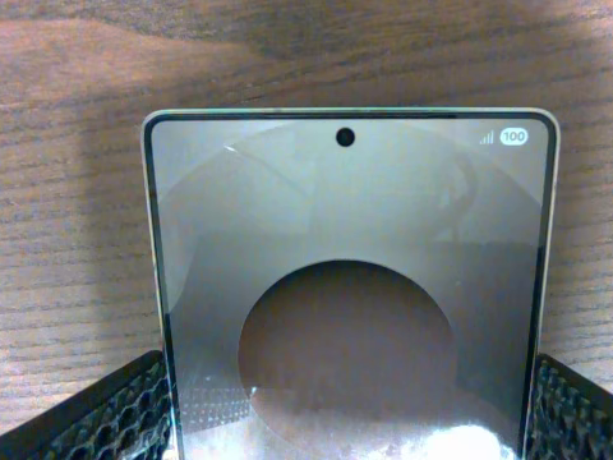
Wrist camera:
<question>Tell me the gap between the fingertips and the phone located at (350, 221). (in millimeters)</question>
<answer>About 38 mm from the phone located at (350, 221).</answer>
